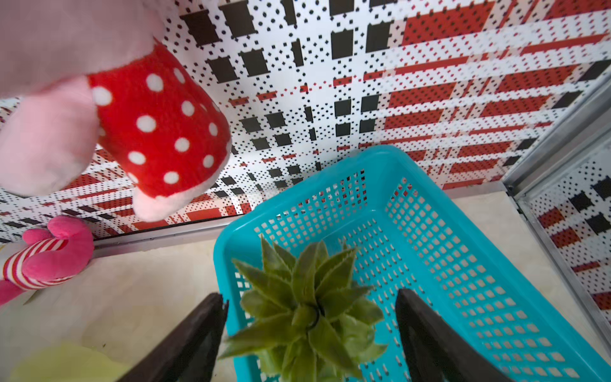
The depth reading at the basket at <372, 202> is fourteen inches.
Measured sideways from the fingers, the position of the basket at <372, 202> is four inches to the right.
